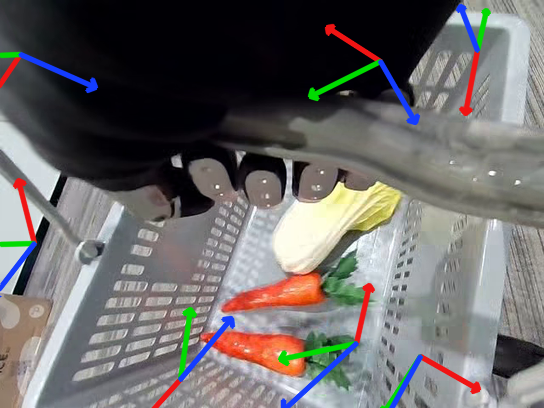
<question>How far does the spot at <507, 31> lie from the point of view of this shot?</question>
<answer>15.4 centimeters</answer>
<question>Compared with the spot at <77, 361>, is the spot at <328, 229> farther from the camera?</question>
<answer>Yes</answer>
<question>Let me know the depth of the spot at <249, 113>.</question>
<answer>6.7 centimeters</answer>
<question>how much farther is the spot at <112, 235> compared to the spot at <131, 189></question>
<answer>11.1 centimeters</answer>
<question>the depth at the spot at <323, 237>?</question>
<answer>26.4 centimeters</answer>
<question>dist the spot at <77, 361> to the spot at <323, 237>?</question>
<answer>22.6 centimeters</answer>
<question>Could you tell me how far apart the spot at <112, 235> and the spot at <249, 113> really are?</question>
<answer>17.0 centimeters</answer>
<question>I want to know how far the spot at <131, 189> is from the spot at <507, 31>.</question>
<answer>23.2 centimeters</answer>
